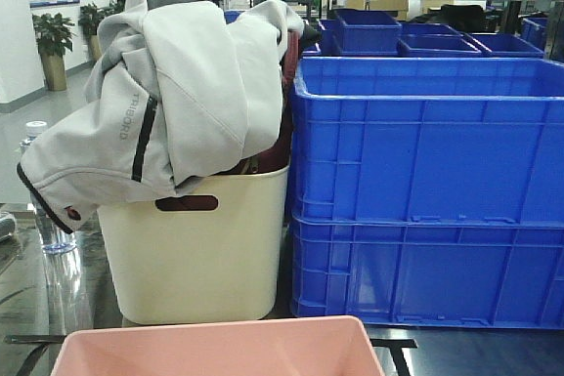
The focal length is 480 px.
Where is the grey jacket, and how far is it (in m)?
(176, 95), 0.459 m
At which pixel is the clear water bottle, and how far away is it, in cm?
(57, 239), 86.5 cm
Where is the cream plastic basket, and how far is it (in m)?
(210, 251), 0.627 m
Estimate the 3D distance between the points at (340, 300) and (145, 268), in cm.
27.2
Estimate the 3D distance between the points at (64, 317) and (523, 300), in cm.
65.8
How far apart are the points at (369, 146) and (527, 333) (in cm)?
35.7
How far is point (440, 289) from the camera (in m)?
0.664
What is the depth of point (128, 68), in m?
0.478
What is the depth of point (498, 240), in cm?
62.7
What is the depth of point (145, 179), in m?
0.480
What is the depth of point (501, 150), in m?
0.574
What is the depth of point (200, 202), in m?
0.602
